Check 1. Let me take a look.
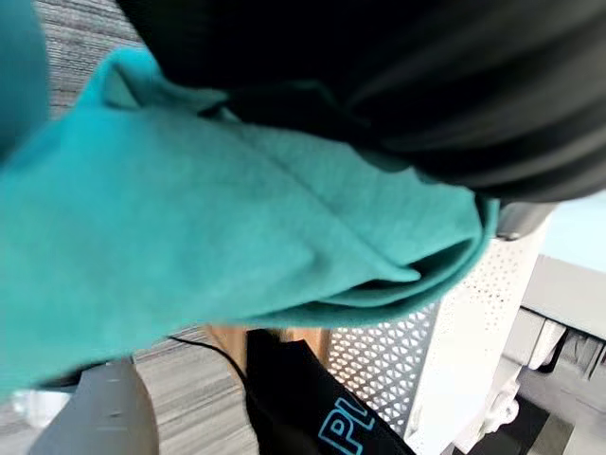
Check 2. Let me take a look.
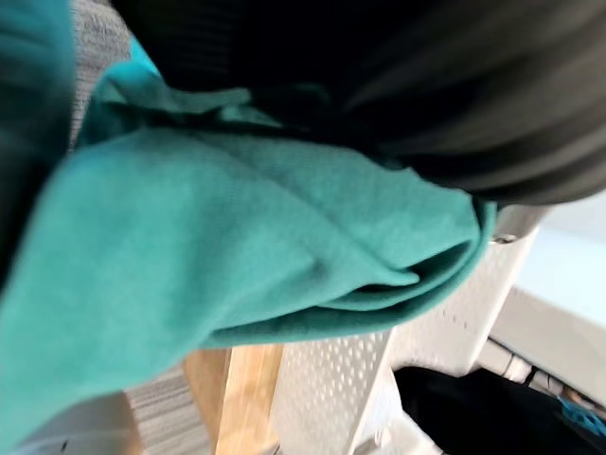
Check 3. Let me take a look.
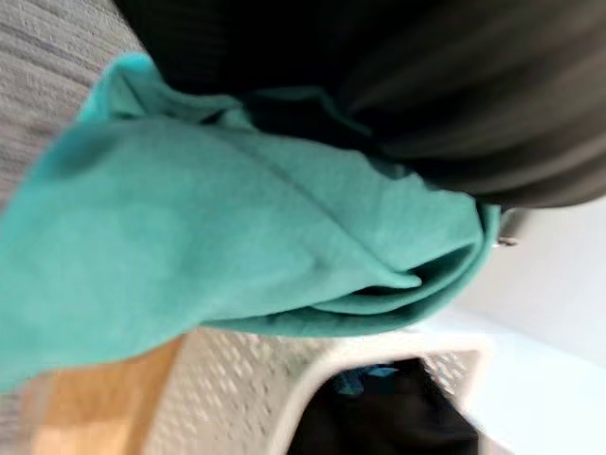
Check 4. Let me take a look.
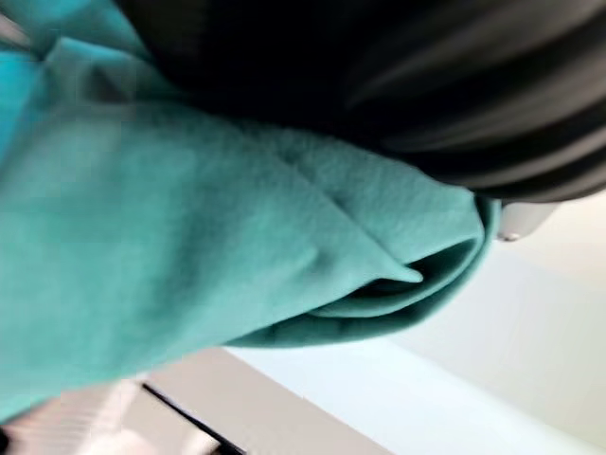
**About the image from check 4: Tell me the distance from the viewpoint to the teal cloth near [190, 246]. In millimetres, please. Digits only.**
70

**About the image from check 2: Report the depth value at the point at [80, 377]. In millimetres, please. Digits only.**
70

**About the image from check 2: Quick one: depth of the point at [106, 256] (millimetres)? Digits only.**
63

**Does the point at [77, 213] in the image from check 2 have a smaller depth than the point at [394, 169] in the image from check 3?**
Yes.

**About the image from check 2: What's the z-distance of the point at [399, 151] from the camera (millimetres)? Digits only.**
67

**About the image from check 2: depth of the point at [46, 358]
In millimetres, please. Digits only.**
67

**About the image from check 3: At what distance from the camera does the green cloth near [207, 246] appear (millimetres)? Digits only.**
76

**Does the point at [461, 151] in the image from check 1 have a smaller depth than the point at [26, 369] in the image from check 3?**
Yes.

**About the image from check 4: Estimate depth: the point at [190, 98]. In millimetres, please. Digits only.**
69

